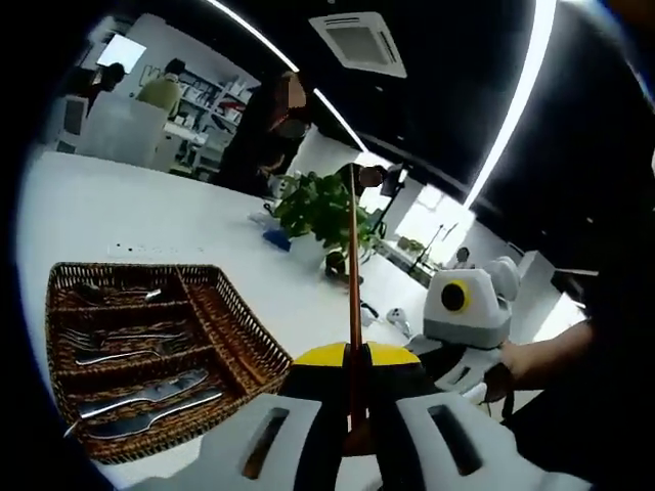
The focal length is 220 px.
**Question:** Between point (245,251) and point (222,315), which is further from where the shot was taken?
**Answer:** point (245,251)

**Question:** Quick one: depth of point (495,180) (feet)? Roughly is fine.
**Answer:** 10 ft

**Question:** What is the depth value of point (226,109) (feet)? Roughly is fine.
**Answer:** 12 ft

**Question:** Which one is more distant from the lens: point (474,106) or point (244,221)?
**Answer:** point (474,106)

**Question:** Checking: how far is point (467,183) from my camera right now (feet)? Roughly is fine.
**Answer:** 13 ft

